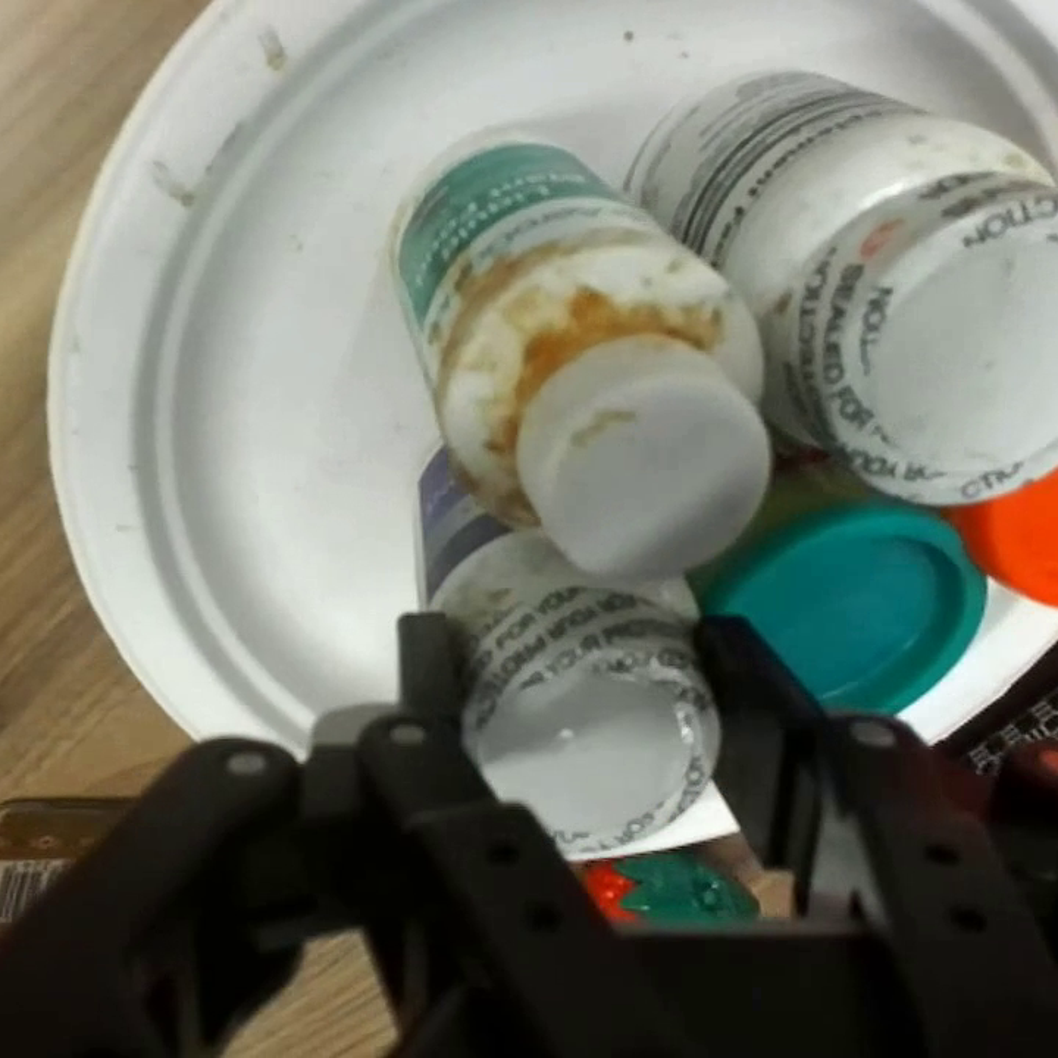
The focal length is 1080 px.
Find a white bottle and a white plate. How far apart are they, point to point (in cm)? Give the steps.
White bottle: at (588, 343), depth ≈ 13.5 cm
White plate: at (241, 428), depth ≈ 21.2 cm
Gap across the image ≈ 5.4 cm
Depth gap = 21.2 - 13.5 = 7.7 cm
Distance = sqrt(gap across the image^2 + depth gap^2) = sqrt(5.4^2 + 7.7^2) = 9.4 cm
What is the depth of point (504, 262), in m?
0.147
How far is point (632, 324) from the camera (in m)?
0.135
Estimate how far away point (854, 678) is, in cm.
19.9
